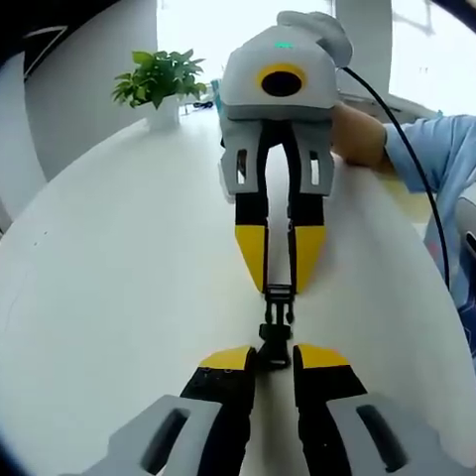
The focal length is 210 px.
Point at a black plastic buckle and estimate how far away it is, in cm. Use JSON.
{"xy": [273, 354], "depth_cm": 11.8}
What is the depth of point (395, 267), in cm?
17.0
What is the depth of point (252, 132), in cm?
12.6
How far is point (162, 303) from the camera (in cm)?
15.0
